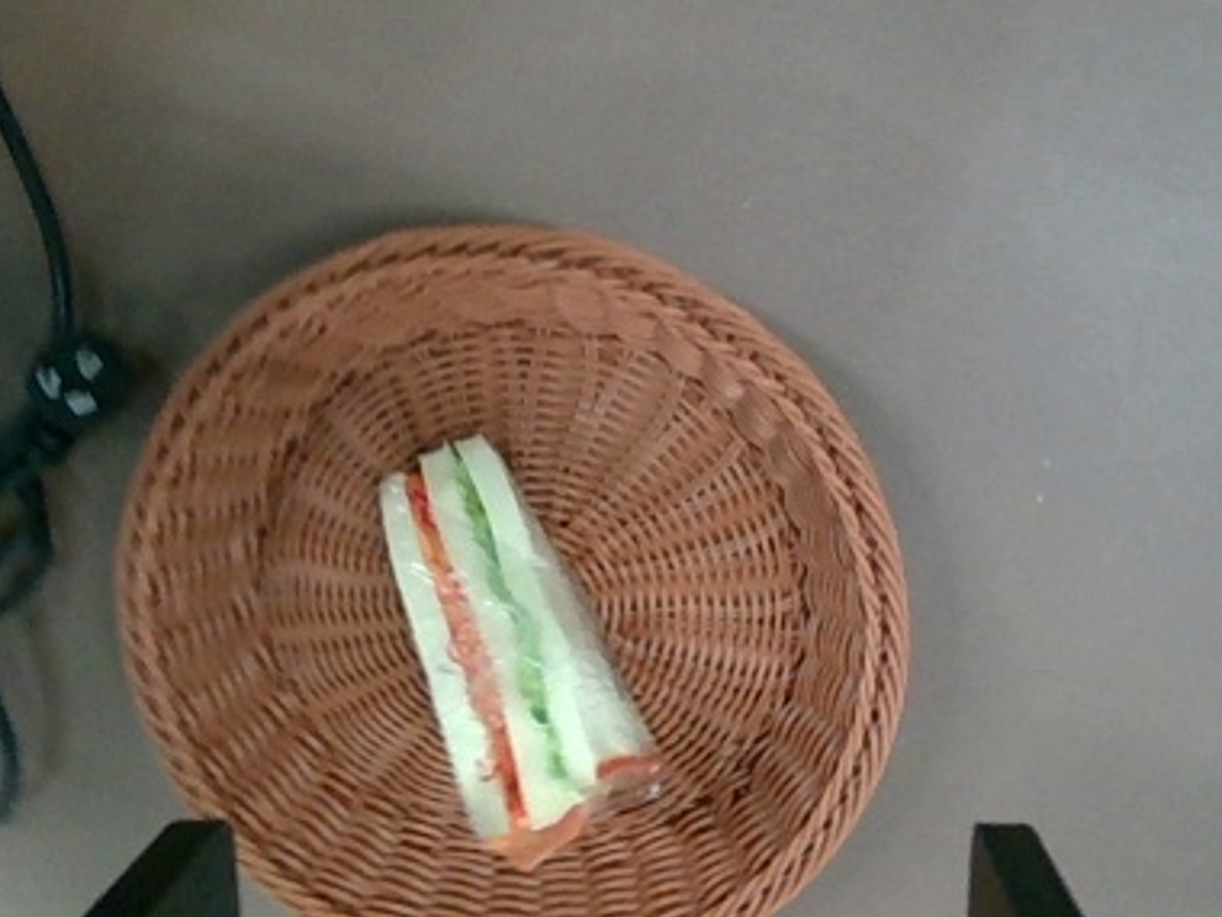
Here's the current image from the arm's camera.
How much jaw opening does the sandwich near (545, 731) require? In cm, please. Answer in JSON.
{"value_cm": 6.1}
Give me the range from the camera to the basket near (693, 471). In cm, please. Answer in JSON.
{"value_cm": 47.3}
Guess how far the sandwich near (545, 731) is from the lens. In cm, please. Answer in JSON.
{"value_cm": 39.5}
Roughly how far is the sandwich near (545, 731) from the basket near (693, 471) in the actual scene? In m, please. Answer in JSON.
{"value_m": 0.122}
